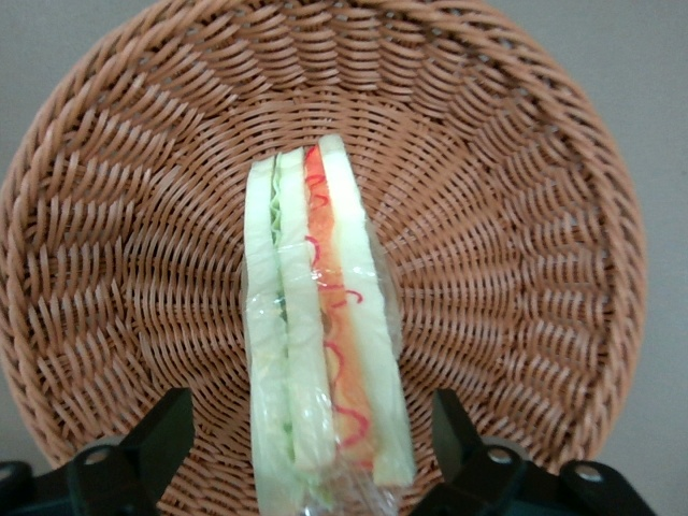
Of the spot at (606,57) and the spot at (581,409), the spot at (581,409) is higher.
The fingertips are 8.4 cm off the tabletop.
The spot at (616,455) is 0.0 cm above the tabletop.
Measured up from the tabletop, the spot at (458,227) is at 1.9 cm.
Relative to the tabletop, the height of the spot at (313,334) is 10.7 cm.
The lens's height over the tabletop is 23.8 cm.
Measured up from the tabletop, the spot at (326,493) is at 12.9 cm.
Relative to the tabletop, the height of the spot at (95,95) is 5.5 cm.
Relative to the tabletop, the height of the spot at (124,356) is 1.6 cm.
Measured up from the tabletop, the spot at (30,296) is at 4.9 cm.
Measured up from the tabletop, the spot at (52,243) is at 4.3 cm.
